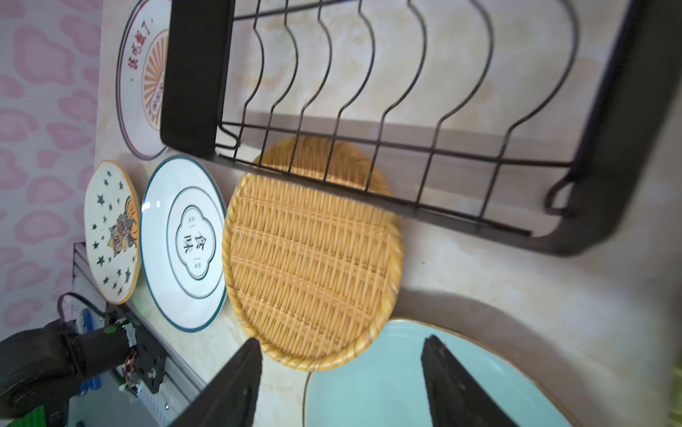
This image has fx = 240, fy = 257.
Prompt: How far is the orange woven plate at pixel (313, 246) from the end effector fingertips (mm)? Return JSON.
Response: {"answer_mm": 112}

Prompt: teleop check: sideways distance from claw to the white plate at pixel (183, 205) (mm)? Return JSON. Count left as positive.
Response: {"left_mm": 208}

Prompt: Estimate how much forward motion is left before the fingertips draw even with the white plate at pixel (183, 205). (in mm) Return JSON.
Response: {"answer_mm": 236}

